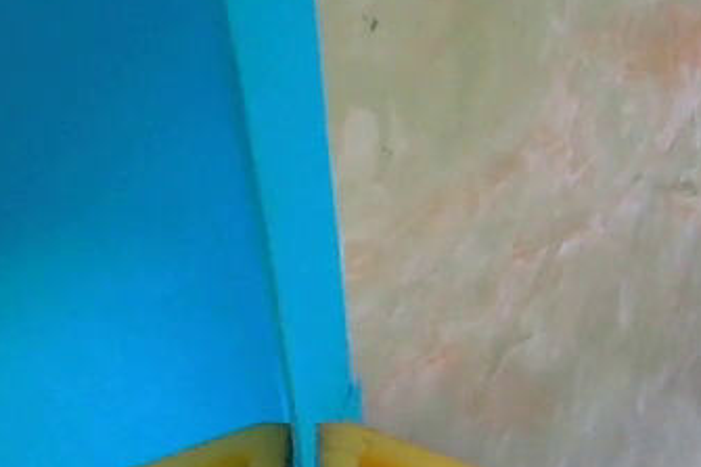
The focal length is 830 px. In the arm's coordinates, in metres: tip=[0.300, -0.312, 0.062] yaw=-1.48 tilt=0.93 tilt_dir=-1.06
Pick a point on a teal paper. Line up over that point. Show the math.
Teal paper: at (32, 160)
Where the gripper would land: (135, 341)
Gap right in the image ≈ -0.013 m
Gap up in the image ≈ 0.027 m
Image right, in the arm's axes = (cos(yaw), sin(yaw)) = (cos(-1.48), sin(-1.48)) = (0.091, -0.996)
Image up, in the arm's axes = (-sin(yaw), cos(yaw)) = (0.996, 0.091)
Move = gap right × image right + gap up × image up = -0.013 × (0.091, -0.996) + 0.027 × (0.996, 0.091) = (0.026, 0.015) m
New position = tip + move = (0.300, -0.312) + (0.026, 0.015) = (0.326, -0.297) m
Length of the move = √(0.026² + 0.015²) = 0.030 m
Lined up before the move (within 0.02 m)? 0.030 ≥ 0.02, so no
